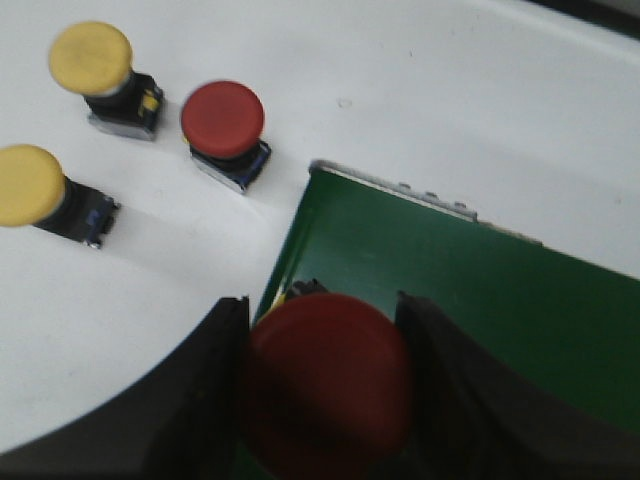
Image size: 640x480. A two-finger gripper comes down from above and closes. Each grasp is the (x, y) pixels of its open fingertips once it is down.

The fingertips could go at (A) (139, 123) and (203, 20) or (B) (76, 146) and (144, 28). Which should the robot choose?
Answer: B

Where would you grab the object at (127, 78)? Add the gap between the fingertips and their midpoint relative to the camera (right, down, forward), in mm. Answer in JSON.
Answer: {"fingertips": [[62, 118], [161, 55]], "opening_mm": 61, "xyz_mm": [-110, -70, 261]}

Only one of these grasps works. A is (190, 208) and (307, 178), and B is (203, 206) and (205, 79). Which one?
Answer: B

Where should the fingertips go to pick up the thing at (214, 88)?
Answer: [[173, 159], [286, 122]]

